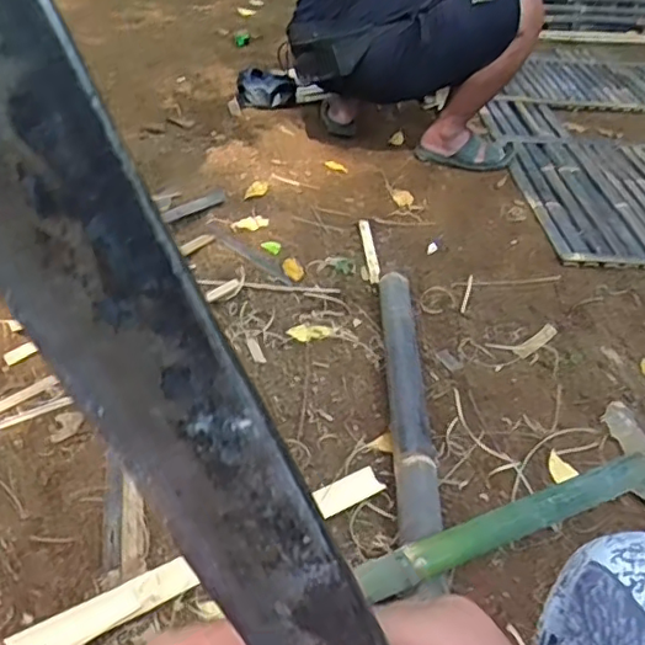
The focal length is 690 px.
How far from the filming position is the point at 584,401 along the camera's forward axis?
49.49 inches

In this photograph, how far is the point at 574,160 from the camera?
6.938ft

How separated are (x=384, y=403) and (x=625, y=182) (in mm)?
1240

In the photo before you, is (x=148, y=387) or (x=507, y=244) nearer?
(x=148, y=387)

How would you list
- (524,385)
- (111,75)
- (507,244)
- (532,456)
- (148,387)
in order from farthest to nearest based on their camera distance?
1. (111,75)
2. (507,244)
3. (524,385)
4. (532,456)
5. (148,387)

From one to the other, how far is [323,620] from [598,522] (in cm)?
97.8

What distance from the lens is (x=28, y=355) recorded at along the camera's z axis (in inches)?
43.98

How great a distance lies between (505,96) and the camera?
2522mm

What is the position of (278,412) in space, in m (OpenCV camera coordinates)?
(-0.073, 0.151, 1.148)

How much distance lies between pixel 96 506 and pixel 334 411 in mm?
407

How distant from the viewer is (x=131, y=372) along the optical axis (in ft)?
0.46

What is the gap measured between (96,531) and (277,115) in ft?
5.21

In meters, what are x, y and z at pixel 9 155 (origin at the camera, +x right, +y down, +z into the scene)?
(-0.055, -0.030, 0.122)

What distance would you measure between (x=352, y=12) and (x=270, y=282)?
78.9 centimetres

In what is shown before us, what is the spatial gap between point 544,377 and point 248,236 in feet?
2.27

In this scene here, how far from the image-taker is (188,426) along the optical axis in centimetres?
14.5

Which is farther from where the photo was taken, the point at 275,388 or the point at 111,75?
the point at 111,75

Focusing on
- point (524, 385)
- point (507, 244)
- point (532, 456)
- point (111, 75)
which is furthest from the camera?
point (111, 75)

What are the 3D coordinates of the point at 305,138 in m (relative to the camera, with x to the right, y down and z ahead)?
(-0.050, -0.549, 2.051)

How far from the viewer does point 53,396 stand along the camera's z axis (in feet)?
3.49

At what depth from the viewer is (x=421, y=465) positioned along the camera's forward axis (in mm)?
1006

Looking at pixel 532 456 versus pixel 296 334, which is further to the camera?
pixel 296 334

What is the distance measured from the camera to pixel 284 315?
1.32 m
